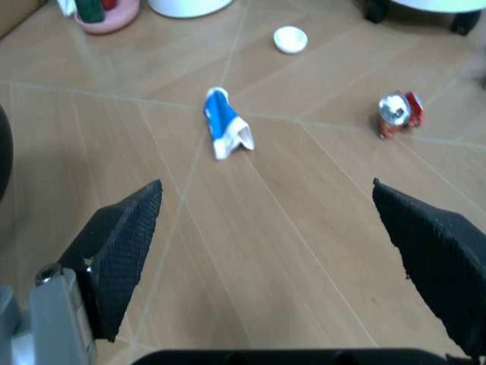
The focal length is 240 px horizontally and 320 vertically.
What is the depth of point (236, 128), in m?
0.45
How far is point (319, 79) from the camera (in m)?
0.61
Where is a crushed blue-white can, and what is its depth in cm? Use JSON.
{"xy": [226, 131], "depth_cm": 46.9}
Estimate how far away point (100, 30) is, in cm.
76.1
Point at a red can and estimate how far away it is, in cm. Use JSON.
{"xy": [399, 113], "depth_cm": 47.1}
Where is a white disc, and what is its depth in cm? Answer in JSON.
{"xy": [290, 37], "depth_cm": 68.0}
